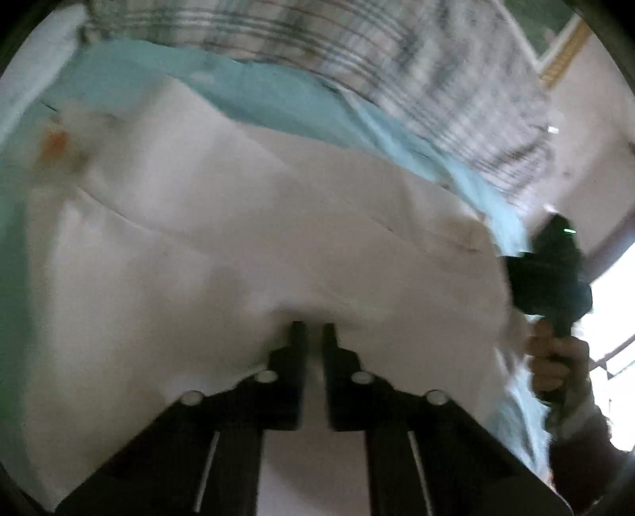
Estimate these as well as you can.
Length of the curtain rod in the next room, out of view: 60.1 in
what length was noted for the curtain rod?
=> The curtain rod's noted length is 60.1 in.
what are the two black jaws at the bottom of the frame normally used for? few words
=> gripping and picking things up
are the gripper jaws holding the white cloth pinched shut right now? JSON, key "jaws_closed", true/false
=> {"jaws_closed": false}
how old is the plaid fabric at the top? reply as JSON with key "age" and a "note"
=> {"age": null, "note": "can't tell the fabric's age from a photo"}
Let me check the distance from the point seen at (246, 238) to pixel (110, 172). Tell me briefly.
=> Around 0.102 m, point to point.
